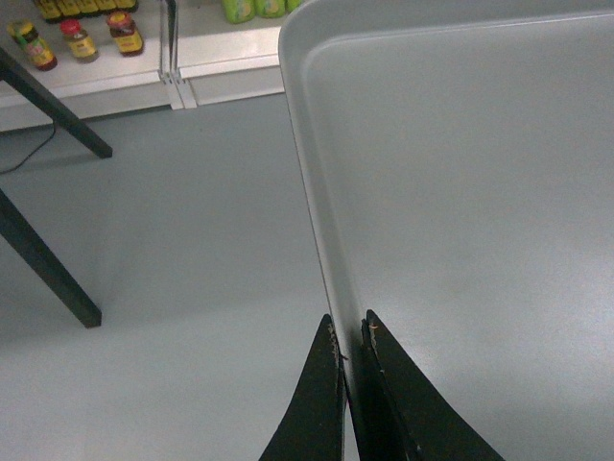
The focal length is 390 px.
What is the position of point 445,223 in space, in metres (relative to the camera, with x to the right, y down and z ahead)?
(0.041, -0.004, 0.118)

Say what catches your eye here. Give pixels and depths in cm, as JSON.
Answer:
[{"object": "tray", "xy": [460, 191], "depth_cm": 12.4}]

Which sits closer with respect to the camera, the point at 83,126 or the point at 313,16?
the point at 313,16

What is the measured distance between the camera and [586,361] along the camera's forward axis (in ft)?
0.323

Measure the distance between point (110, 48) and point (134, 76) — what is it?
0.167 meters

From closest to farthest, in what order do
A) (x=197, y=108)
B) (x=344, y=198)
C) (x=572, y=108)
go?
(x=344, y=198) < (x=572, y=108) < (x=197, y=108)

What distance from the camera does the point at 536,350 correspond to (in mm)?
99

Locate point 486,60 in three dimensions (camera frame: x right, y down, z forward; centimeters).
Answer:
(7.1, -7.1, 15.4)

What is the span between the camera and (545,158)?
0.430 feet

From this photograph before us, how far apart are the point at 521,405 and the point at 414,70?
0.123m

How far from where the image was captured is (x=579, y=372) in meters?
0.097

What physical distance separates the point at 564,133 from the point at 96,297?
1106mm

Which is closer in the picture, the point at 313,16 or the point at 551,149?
the point at 551,149

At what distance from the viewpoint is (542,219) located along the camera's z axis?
11.9 centimetres

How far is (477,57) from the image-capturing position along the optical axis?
155 millimetres

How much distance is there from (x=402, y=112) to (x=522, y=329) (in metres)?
0.085

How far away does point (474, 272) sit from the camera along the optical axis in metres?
0.110

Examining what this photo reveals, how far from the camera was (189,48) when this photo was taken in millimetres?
1228
